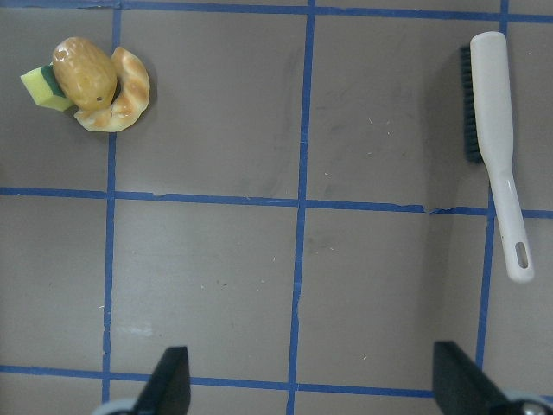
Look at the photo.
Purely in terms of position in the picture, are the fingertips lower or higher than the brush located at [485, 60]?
In the picture, the fingertips appear lower than the brush located at [485, 60].
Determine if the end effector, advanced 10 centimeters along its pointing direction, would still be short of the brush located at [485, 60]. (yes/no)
Yes.
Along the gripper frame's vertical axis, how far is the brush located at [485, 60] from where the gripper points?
Move 19.0 centimeters up.
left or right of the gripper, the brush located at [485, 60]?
Easy: right.
